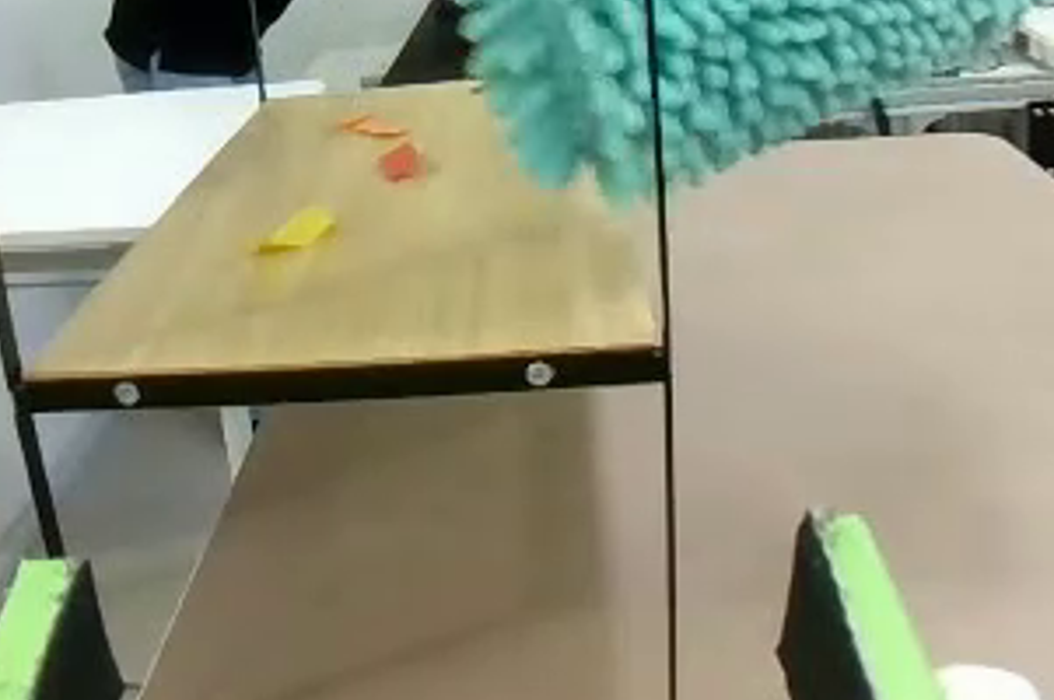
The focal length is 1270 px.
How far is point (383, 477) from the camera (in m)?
0.632
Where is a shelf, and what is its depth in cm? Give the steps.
Position in the image: (379, 278)
Edge pixels: (125, 256), (657, 231)
Apparent span = sqrt((657 - 125)^2 + (256 - 231)^2) = 533 px
Real span ≈ 20.1 cm
Depth = focal length * real span / apparent span = 1270 * 20.1 / 533 = 47.9 cm
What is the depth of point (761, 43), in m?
0.411
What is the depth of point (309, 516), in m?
0.602
